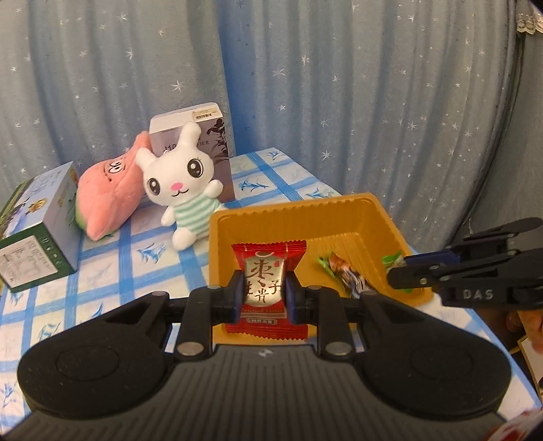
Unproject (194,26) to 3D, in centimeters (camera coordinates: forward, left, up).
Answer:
(44.1, 15.9, 42.5)

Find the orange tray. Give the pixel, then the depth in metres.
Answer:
(291, 213), 0.396 metres

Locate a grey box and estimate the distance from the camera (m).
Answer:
(203, 142), 0.432 m

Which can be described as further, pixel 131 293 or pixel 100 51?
pixel 100 51

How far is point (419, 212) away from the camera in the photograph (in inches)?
42.60

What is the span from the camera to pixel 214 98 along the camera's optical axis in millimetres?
576

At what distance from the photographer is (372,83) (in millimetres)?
589

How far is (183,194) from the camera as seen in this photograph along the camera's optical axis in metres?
0.386

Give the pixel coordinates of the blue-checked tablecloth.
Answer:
(112, 257)

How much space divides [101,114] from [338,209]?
636 mm

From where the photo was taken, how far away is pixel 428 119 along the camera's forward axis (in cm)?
74.2

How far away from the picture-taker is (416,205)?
1.064 m

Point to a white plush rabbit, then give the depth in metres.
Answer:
[185, 189], 0.382 metres

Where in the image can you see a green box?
(37, 233)

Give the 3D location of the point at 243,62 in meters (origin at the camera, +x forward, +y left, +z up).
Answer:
(0.577, 0.056, 0.399)

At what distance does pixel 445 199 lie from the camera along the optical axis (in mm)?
987

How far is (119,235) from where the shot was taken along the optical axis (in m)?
0.459

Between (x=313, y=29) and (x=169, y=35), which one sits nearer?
(x=169, y=35)

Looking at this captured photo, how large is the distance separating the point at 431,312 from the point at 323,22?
68.2cm

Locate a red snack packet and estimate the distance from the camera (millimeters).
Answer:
[266, 271], 141 millimeters

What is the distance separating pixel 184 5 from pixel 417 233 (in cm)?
136.1

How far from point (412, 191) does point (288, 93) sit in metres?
0.734

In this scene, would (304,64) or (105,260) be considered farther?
(304,64)
